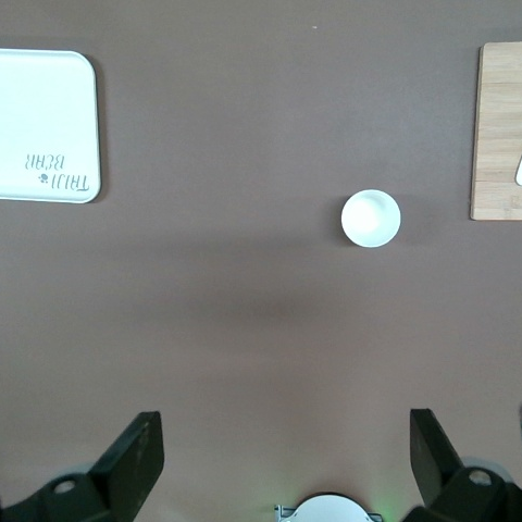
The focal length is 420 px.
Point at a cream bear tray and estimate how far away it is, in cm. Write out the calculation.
Position in the image: (28, 121)
Edge pixels: (33, 50), (33, 200)
Span in the image = 200 - 50 = 150 px
Actual span ≈ 22.3 cm
Distance = focal length × actual span / span in the image = 420 × 22.3 / 150 = 62.4 cm
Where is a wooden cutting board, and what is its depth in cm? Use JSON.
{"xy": [507, 131], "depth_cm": 58.1}
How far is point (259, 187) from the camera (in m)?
0.638
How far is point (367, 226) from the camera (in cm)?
60.6
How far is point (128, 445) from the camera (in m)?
0.124
